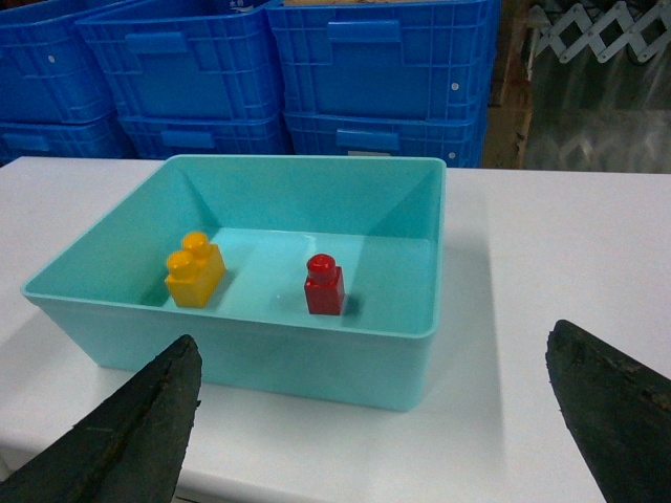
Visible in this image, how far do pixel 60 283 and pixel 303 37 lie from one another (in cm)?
46.9

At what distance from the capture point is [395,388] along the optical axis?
1.010 feet

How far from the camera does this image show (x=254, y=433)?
33.2cm

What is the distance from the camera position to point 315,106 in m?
0.682

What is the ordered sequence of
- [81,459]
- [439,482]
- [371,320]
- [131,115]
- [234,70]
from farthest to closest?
[131,115], [234,70], [371,320], [439,482], [81,459]

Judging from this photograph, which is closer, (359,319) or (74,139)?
(359,319)

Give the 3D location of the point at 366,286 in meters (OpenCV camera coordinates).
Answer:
(0.027, 0.023, 0.438)

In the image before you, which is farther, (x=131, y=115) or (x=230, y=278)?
(x=131, y=115)

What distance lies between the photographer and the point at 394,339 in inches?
10.24

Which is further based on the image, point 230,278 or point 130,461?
point 230,278

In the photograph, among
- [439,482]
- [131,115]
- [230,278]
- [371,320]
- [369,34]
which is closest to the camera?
[439,482]

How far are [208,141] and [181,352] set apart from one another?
0.701 m

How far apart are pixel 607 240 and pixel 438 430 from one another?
0.309 m

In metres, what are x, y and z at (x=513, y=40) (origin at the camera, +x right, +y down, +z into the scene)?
(0.365, -0.476, 0.889)

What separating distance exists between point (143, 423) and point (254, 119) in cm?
68.1

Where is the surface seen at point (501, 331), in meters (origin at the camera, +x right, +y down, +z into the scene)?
(0.147, 0.061, 0.386)

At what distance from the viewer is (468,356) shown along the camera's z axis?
369 millimetres

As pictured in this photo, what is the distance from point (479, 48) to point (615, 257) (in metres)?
0.328

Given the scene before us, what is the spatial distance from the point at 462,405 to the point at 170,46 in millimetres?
634

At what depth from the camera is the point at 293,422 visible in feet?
1.102

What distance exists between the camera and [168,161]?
0.481m

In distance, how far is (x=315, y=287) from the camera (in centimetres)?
38.7

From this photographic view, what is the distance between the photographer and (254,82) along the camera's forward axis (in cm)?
65.5
